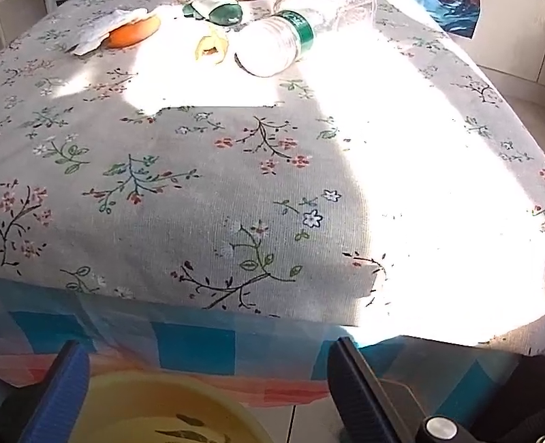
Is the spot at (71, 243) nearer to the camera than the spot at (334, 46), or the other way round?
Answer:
the spot at (71, 243)
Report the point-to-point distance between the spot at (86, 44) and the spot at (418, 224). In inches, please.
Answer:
about 11.9 inches
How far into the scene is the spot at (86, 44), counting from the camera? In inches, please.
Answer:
about 12.4 inches
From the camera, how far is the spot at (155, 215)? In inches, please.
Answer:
about 7.3 inches
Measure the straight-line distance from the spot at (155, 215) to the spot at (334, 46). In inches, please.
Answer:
about 9.9 inches
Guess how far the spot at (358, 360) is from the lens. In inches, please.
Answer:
about 4.0 inches
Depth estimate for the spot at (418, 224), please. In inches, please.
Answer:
about 7.4 inches
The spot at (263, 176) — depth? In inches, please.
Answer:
about 8.1 inches
